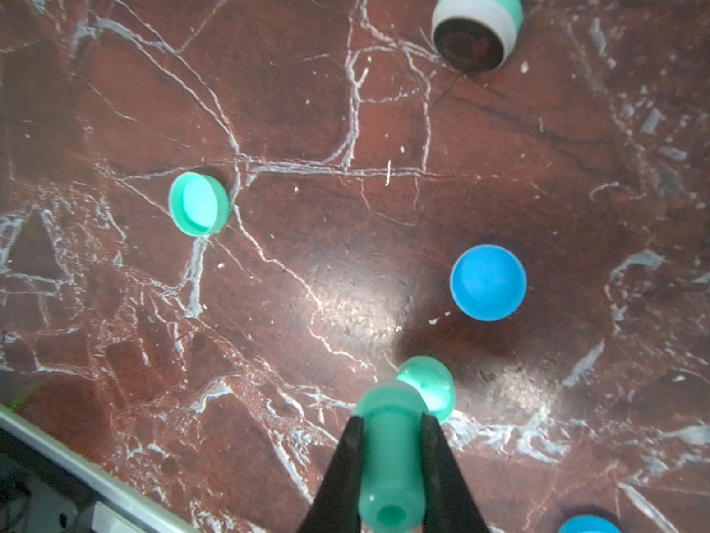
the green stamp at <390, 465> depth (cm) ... 7.6
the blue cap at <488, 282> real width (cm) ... 2.7
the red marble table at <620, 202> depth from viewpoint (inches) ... 4.2
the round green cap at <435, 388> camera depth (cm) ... 12.6
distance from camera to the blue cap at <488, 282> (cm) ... 11.7
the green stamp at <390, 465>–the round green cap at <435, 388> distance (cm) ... 5.3
